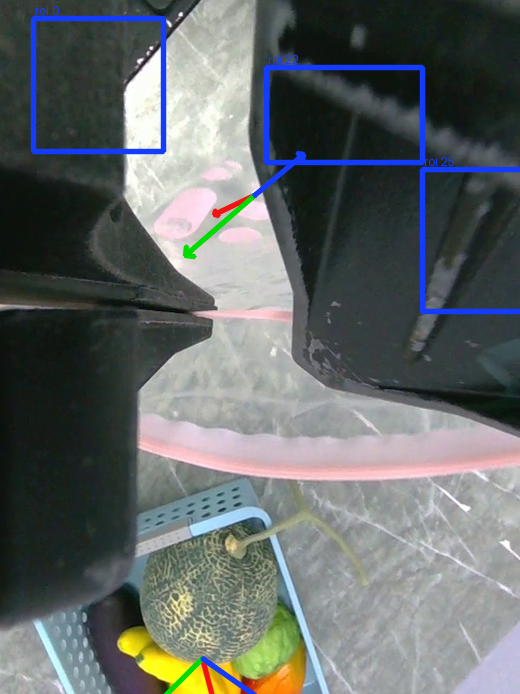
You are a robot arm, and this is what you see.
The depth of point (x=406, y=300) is 72 mm.
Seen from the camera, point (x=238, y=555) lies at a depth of 398 mm.
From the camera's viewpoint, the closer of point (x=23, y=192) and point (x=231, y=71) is point (x=23, y=192).
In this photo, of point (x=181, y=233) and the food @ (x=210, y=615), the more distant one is point (x=181, y=233).
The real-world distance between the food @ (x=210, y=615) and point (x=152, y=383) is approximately 202 mm.
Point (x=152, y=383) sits 449 mm from the camera.
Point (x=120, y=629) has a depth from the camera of 436 mm.
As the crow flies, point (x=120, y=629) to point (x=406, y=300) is 476 mm.
